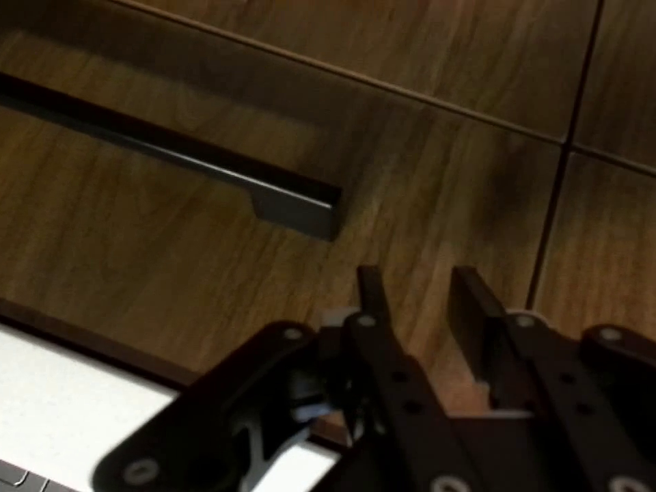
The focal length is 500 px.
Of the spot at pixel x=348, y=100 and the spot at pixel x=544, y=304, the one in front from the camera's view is the spot at pixel x=544, y=304.
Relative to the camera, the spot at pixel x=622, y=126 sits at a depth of 0.228 m.
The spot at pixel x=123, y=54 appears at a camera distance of 0.234 m.
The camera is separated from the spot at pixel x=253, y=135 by 0.221 m.
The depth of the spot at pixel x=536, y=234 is 0.210 m.
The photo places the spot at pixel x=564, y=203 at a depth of 0.214 m.
